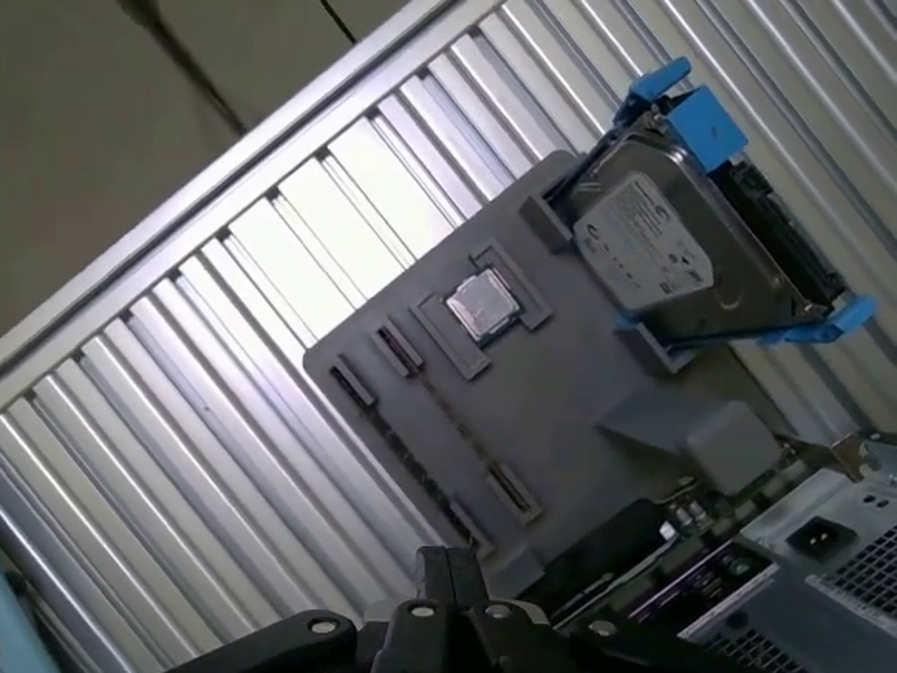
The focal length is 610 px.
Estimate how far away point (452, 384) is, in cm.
37.0
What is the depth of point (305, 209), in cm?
37.5
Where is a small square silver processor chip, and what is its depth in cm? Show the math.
Location: (483, 302)
Edges: (465, 280), (501, 327)
Apparent span = √((501 - 465)² + (327 - 280)²) = 59 px
Physical span ≈ 3.4 cm
Depth = focal length · physical span / apparent span = 610 · 3.4 / 59 = 35.2 cm
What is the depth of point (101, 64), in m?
1.14
